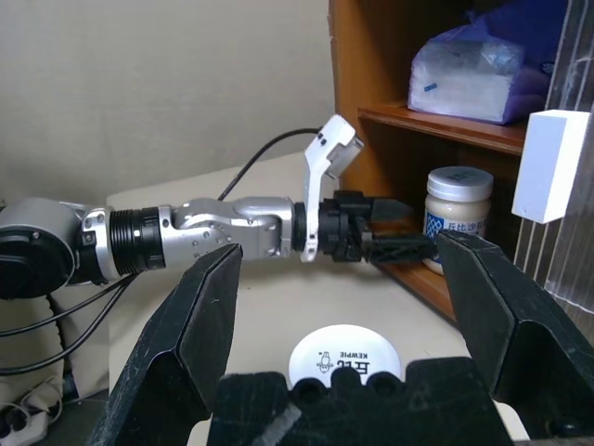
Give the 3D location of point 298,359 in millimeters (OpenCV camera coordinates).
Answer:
(3, 68, 178)

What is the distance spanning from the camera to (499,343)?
0.071 m

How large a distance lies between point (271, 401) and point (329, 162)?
246mm

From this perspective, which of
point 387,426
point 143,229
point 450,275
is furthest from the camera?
point 143,229

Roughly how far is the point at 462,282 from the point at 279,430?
0.200 feet

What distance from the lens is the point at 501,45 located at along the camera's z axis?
254 mm

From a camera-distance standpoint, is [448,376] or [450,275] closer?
[448,376]

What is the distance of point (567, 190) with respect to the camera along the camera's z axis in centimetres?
19.5

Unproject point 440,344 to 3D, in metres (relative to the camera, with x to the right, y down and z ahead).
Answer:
(0.121, 0.100, 0.293)

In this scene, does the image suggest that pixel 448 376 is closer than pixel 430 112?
Yes

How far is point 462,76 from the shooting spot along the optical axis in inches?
11.12

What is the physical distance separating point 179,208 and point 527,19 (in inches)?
12.39

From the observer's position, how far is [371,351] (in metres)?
0.179

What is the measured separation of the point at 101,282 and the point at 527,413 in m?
0.306

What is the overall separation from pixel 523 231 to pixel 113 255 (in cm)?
30.0

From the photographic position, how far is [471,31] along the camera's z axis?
0.881ft

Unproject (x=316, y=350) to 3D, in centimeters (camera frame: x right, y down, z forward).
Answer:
(1.2, 6.5, 18.3)

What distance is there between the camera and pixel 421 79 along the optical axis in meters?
0.312

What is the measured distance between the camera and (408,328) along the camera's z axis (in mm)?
311

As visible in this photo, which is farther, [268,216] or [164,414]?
[268,216]

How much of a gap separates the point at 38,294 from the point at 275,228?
0.189 m

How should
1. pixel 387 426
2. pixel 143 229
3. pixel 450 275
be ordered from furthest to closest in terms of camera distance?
pixel 143 229, pixel 450 275, pixel 387 426

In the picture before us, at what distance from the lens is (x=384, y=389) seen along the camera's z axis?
0.063m
